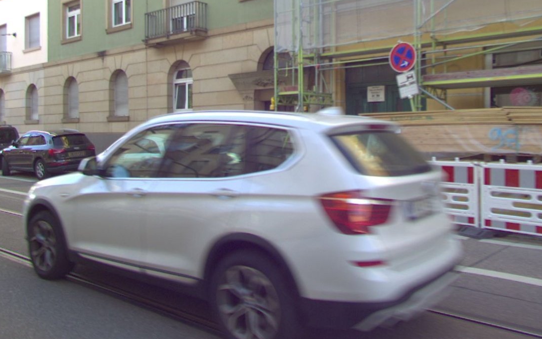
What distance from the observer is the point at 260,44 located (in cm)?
1523

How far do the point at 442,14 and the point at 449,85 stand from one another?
1410 mm

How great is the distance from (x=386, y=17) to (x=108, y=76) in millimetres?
12613

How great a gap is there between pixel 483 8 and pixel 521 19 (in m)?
0.85

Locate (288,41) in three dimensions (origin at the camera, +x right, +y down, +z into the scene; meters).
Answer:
(0.51, -3.71, 14.59)

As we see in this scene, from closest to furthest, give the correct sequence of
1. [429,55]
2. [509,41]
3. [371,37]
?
1. [429,55]
2. [509,41]
3. [371,37]

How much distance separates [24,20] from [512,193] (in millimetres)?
27929

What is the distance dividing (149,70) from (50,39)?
27.0 feet

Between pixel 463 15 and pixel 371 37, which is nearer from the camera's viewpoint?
pixel 463 15

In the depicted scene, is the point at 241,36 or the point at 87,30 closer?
the point at 241,36

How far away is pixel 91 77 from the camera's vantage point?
70.2ft

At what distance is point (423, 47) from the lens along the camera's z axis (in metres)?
11.5

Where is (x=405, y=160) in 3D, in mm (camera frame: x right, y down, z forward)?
(756, -52, 2832)

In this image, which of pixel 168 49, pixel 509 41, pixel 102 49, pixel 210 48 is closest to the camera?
pixel 509 41

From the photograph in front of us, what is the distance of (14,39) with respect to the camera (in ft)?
85.3

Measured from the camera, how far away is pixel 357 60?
1314cm

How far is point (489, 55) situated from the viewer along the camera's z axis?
400 inches

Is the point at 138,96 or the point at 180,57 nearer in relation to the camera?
the point at 180,57

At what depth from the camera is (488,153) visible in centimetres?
280

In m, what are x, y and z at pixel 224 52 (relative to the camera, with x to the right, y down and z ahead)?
(-1.54, -3.78, 16.18)

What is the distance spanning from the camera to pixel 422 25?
12.0m

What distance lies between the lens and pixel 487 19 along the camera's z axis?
11050 mm

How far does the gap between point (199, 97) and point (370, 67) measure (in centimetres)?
644
